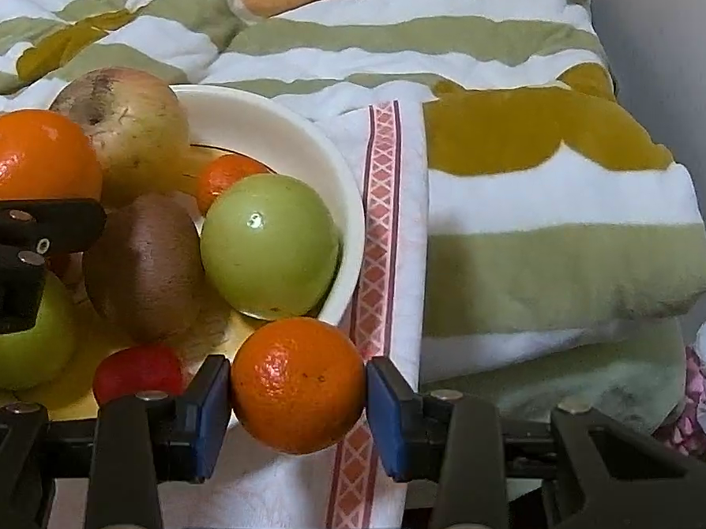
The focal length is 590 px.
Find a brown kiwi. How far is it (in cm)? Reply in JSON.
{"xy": [143, 273], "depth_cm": 21.7}
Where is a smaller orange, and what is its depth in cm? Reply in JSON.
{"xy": [296, 380], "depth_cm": 13.0}
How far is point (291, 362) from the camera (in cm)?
13.2
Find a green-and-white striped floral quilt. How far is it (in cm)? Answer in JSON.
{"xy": [327, 2], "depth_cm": 76.6}
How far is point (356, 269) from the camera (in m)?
0.22
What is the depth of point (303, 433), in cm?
12.9
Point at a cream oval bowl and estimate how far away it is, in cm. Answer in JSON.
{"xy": [227, 120], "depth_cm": 29.8}
